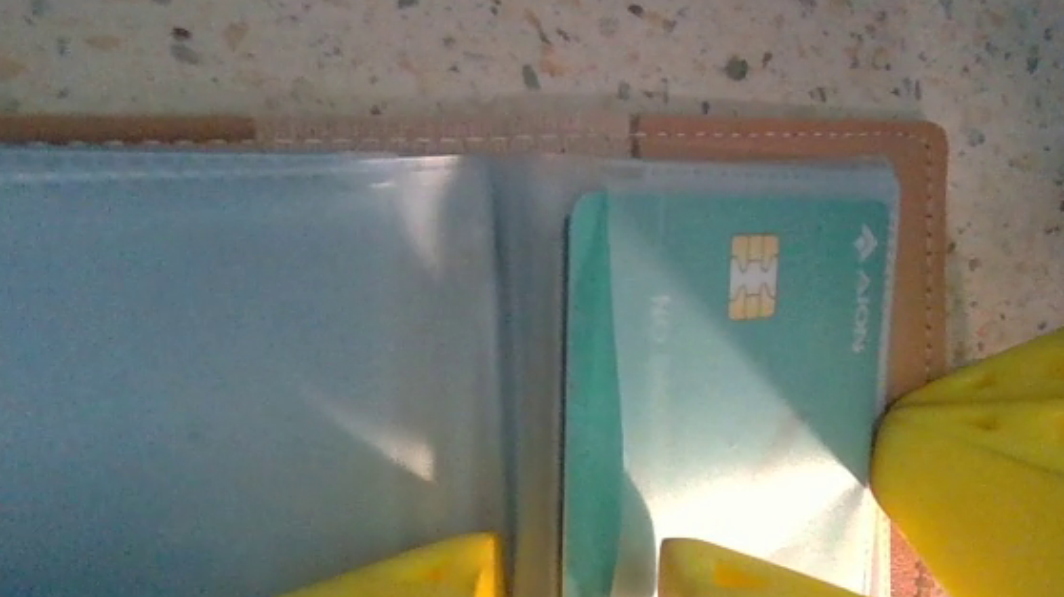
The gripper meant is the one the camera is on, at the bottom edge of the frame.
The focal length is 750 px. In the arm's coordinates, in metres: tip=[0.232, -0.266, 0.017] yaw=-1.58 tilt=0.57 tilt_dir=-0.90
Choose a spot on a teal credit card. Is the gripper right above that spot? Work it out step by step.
Teal credit card: pixel (729, 306)
Spot straight below the gripper: (568, 569)
Gap right in the image: about 0.023 m
Gap up in the image: about 0.033 m
Image right, in the arm's axes = (cos(yaw), sin(yaw)) = (cos(-1.58), sin(-1.58)) = (-0.009, -1.000)
Image up, in the arm's axes = (-sin(yaw), cos(yaw)) = (1.000, -0.009)
Move = gap right * image right + gap up * image up = 0.023 * (-0.009, -1.000) + 0.033 * (1.000, -0.009) = (0.033, -0.023) m
Target = tip + move = (0.232, -0.266) + (0.033, -0.023) = (0.265, -0.289) m
Distance to move = sqrt(0.033^2 + (-0.023)^2) = 0.040 m
Lined up (within 0.02 m)? 0.040 >= 0.02, so no
